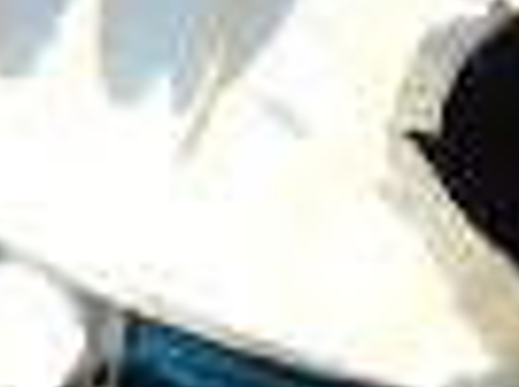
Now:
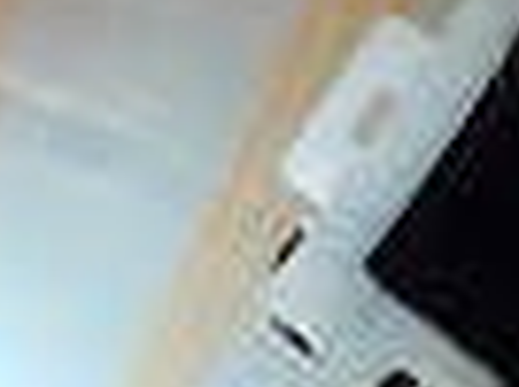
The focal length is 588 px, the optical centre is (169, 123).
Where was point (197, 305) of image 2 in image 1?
out of view
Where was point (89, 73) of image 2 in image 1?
out of view
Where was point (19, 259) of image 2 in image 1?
out of view
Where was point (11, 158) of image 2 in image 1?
out of view
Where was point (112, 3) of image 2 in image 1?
out of view
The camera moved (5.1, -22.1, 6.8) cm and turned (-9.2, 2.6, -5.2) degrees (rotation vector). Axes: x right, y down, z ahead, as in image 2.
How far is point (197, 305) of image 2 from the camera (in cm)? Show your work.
Match in image 1: out of view, so can't triangulate
Estimated depth ≈ 12.7 cm
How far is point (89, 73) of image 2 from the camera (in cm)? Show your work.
Match in image 1: out of view, so can't triangulate
Estimated depth ≈ 11.1 cm
